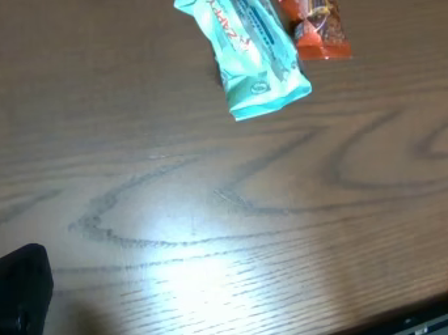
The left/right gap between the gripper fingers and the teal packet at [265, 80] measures 1 centimetre right.
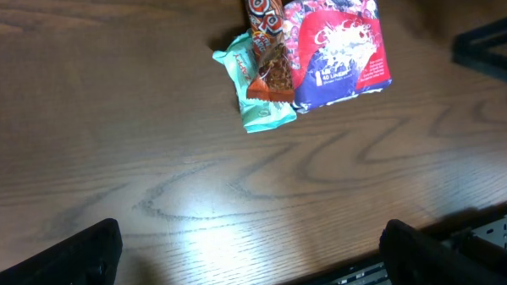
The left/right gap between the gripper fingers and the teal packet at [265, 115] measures 2 centimetres right.
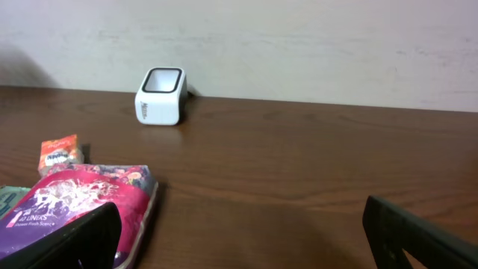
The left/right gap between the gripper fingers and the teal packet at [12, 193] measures 26 centimetres left.
